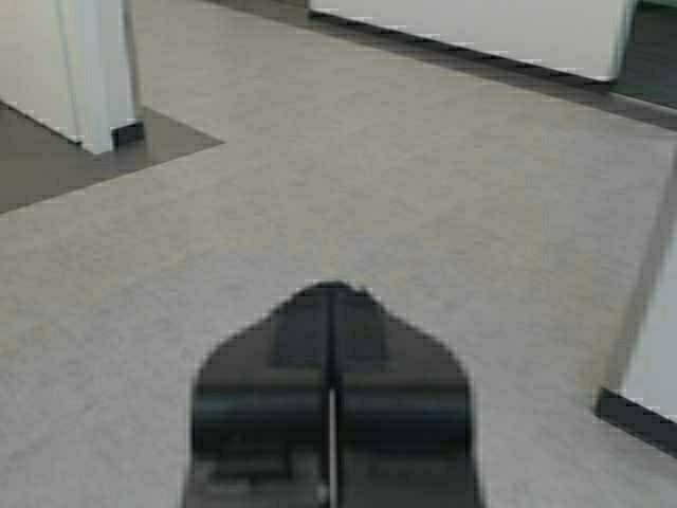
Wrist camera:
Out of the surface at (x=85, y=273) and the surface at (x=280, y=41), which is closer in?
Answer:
surface at (x=85, y=273)
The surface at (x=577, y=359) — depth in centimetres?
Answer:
167
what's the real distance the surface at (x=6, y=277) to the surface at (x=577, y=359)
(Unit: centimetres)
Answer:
163
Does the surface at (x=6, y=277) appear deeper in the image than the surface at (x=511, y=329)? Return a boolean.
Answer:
true
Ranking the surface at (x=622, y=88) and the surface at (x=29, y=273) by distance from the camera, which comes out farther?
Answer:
surface at (x=622, y=88)
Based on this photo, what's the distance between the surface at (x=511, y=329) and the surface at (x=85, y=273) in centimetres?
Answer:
126
